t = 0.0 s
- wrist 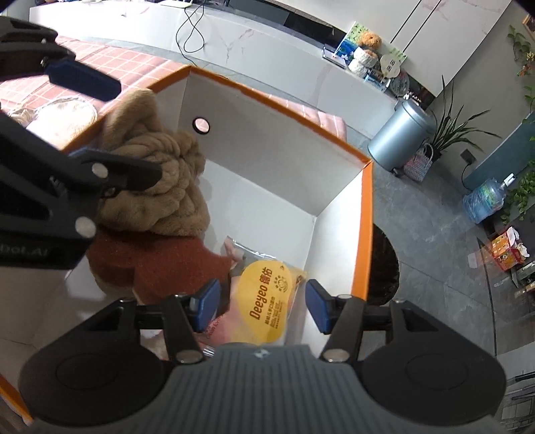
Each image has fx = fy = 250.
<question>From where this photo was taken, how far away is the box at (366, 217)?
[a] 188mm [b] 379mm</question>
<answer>[a]</answer>
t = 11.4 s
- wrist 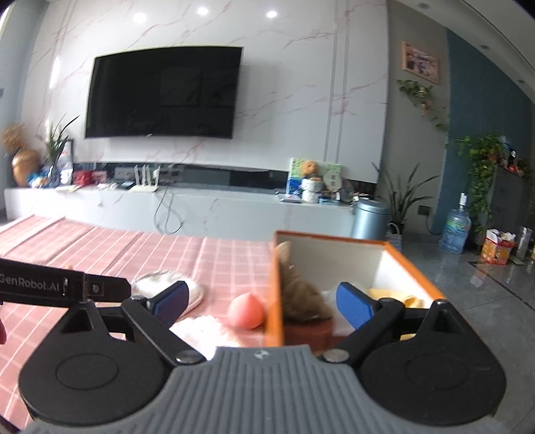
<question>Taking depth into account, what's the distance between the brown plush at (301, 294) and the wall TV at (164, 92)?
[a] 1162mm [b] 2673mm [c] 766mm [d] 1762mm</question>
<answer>[d]</answer>
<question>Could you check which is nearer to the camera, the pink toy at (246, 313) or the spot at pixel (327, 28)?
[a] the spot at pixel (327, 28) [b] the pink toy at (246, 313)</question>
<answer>[b]</answer>
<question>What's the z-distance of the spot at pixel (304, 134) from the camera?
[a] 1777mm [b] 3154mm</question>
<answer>[a]</answer>
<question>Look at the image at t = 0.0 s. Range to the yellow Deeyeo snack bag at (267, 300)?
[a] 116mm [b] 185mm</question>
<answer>[b]</answer>
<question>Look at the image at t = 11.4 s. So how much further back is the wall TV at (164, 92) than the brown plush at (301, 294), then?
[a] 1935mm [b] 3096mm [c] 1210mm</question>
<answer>[c]</answer>
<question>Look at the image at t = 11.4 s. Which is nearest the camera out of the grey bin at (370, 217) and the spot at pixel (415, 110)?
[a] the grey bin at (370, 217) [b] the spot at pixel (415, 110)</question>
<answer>[a]</answer>
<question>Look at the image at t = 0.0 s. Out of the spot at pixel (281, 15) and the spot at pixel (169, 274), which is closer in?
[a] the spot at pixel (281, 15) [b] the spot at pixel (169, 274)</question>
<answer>[b]</answer>
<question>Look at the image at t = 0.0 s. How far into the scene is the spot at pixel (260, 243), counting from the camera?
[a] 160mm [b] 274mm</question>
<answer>[b]</answer>
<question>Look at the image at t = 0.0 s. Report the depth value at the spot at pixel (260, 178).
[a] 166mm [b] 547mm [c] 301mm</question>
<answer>[c]</answer>
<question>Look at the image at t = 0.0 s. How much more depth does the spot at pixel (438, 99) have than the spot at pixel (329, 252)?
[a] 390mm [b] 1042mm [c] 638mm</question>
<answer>[b]</answer>
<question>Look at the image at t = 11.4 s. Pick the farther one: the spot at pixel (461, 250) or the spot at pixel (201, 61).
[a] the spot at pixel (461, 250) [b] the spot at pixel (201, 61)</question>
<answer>[a]</answer>
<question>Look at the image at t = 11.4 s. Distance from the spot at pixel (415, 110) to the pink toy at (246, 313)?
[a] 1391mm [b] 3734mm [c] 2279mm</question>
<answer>[c]</answer>
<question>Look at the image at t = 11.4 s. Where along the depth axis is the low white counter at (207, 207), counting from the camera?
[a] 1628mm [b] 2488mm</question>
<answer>[a]</answer>
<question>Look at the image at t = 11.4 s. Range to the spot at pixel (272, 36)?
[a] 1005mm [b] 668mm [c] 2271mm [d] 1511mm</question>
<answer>[d]</answer>
